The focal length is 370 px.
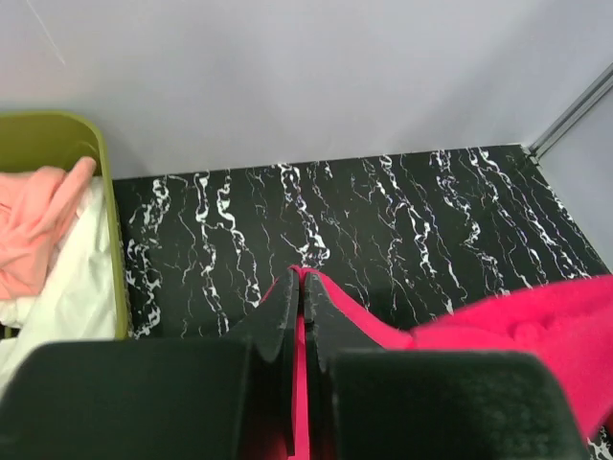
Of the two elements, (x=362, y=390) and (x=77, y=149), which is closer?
(x=362, y=390)

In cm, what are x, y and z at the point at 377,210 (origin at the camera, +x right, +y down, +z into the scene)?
(13.4, -4.4, 71.9)

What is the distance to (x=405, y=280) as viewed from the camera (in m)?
0.650

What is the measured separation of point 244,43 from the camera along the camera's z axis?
49.1cm

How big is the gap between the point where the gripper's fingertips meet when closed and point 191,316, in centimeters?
45.0

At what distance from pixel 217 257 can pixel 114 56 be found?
314 mm

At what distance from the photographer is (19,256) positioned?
1.413 feet

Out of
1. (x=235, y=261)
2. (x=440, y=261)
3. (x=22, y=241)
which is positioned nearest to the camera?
(x=22, y=241)

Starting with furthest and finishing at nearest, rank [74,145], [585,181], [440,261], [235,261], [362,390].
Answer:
[585,181]
[440,261]
[235,261]
[74,145]
[362,390]

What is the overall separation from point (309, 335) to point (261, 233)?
569 millimetres

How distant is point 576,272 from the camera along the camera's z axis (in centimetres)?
72.9

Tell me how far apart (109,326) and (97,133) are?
0.816 ft

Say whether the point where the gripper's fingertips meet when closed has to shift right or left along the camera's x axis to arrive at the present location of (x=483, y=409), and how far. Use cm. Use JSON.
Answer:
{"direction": "right", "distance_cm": 1.7}

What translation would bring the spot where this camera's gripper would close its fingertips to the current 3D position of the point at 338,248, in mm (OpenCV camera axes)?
(56, 7, 511)

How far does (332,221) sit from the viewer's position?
68.7cm

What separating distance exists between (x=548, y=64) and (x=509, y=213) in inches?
11.31

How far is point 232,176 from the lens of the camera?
0.697 meters

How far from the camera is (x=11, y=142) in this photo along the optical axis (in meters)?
0.489

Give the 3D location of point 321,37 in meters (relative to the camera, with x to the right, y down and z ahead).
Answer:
(0.019, -0.271, 0.514)

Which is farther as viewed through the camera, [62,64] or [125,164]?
[125,164]

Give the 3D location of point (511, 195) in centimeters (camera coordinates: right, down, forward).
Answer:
(44.4, -8.4, 80.7)

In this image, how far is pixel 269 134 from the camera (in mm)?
657

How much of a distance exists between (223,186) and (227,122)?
0.412 feet

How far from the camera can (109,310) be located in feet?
1.495

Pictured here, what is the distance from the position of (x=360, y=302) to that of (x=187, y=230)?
31.2 centimetres

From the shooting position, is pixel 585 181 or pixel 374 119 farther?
pixel 585 181

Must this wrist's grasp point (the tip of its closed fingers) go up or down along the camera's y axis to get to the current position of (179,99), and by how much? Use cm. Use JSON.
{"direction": "up", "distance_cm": 21.5}
